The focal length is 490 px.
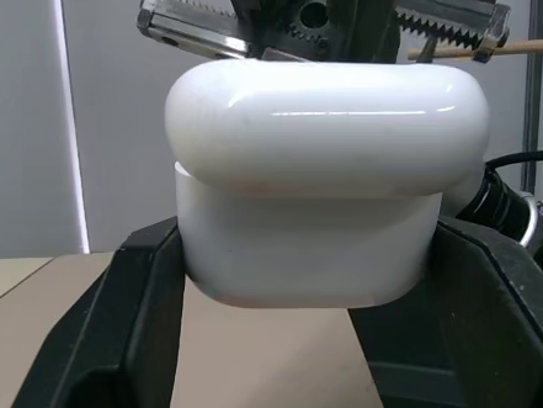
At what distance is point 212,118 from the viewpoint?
0.228 ft

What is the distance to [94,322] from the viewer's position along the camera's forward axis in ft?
0.21

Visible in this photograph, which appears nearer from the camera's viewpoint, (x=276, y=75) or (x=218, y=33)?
(x=276, y=75)

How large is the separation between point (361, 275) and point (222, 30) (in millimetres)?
81

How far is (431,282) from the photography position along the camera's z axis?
95 millimetres

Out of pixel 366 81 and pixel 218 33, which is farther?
pixel 218 33

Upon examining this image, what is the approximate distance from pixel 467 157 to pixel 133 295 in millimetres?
52

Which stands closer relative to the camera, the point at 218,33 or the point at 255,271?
the point at 255,271

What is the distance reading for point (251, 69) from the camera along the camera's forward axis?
0.07m

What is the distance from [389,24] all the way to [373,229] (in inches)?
2.61

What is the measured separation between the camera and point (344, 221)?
8.7 cm

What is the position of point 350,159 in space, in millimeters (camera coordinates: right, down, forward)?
(11, -6, 71)

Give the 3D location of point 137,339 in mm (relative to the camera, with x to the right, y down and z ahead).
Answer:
(-17, 18, 62)

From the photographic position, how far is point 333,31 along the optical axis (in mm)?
130

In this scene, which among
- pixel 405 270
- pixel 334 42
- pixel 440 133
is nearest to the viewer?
pixel 440 133

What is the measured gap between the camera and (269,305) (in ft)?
0.31

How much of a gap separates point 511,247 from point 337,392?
284mm

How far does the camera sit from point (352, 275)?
9.3 centimetres

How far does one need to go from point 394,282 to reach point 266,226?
0.03 m

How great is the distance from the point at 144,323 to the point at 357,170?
37 millimetres

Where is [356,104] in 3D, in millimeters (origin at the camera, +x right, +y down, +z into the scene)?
(12, -14, 70)

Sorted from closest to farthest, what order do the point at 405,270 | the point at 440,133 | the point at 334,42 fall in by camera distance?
1. the point at 440,133
2. the point at 405,270
3. the point at 334,42

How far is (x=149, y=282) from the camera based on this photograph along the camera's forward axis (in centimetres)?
7.2
